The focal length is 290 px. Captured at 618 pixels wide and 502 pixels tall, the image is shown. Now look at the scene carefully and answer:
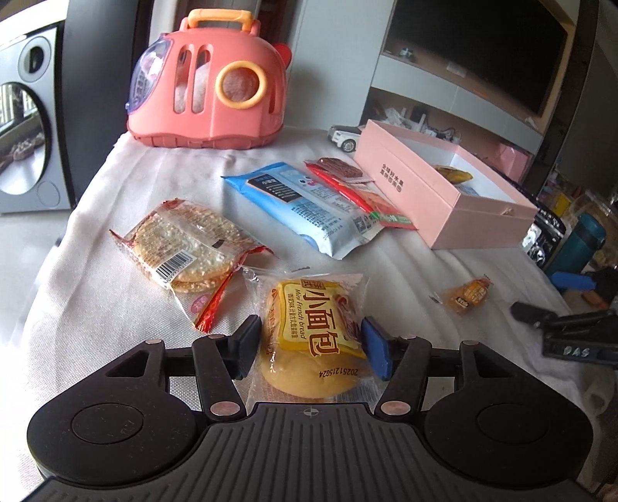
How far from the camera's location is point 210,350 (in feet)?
0.290

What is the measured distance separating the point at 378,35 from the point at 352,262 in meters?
1.479

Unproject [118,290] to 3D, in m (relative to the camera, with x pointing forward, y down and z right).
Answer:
(0.156, 0.023, -0.124)

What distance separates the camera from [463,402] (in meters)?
0.057

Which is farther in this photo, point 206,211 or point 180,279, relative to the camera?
point 206,211

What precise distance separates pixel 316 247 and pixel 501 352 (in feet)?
0.581

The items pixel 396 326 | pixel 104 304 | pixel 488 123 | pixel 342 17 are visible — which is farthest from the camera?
pixel 488 123

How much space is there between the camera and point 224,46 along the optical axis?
25.3 centimetres

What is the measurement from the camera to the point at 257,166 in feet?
1.040

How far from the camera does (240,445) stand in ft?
0.157

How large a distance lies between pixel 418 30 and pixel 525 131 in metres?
1.224

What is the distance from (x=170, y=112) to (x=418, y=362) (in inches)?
13.36

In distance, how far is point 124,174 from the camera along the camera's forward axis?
0.822 feet

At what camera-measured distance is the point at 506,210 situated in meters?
0.274

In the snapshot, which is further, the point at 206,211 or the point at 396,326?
the point at 206,211

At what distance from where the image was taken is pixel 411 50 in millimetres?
1303

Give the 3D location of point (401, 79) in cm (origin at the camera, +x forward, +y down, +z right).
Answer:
(132.9, -97.1, 50.2)
